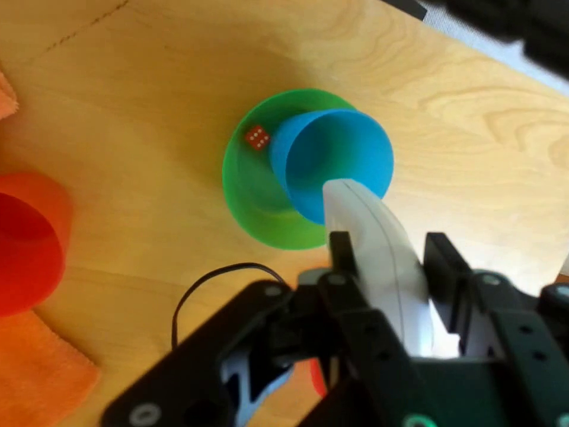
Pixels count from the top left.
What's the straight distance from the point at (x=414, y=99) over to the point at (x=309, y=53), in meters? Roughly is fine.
~0.10 meters
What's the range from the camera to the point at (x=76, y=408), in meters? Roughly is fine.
~0.35 meters
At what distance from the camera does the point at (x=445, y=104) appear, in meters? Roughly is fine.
~0.38 meters
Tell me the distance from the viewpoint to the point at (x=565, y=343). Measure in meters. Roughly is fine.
~0.11 meters
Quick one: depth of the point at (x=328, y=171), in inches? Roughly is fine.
~14 inches
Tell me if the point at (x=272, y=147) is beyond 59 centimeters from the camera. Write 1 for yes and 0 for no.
0
